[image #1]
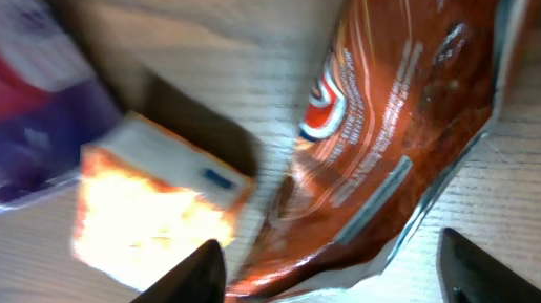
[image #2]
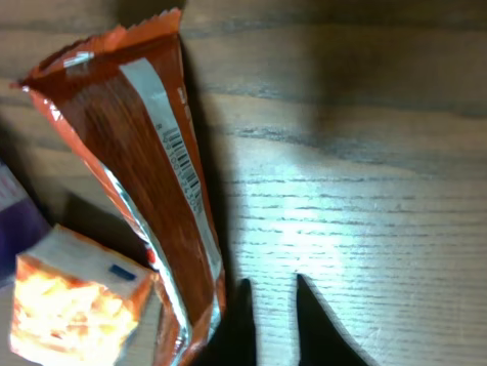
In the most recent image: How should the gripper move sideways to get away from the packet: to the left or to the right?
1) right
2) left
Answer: 1
